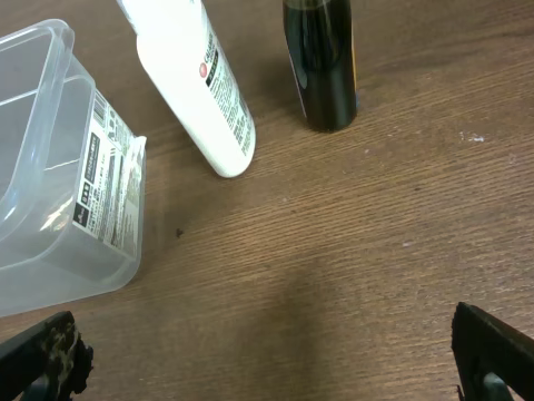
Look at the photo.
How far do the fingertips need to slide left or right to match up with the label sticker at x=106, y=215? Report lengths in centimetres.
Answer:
7.8 to the left
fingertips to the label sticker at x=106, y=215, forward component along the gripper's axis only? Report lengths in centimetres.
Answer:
10.0
